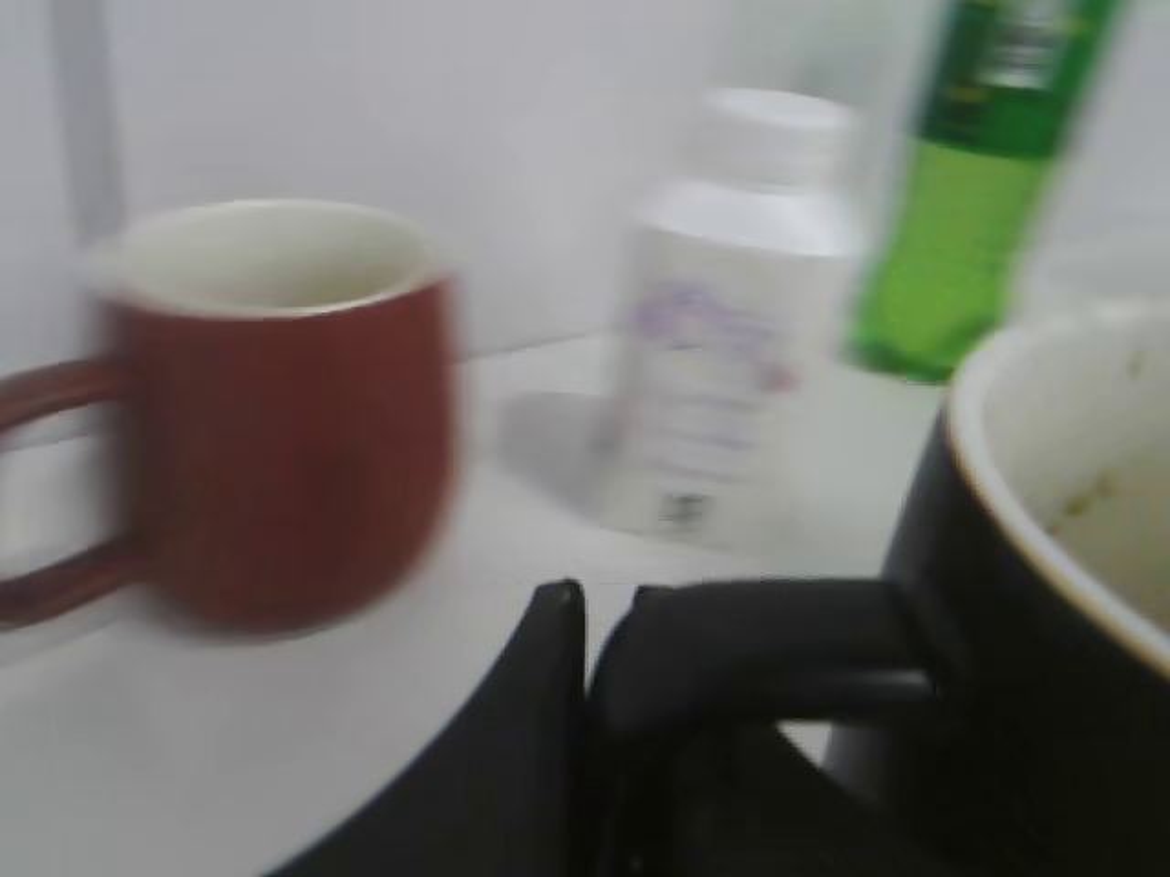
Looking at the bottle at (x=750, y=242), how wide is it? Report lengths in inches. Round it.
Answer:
2 inches
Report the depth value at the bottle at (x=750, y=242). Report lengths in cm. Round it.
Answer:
22 centimetres
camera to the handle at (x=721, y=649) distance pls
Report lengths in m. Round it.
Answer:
0.08 metres
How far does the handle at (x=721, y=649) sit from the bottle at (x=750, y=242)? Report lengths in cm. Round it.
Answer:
16 centimetres
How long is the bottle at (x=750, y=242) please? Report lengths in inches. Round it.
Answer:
5 inches
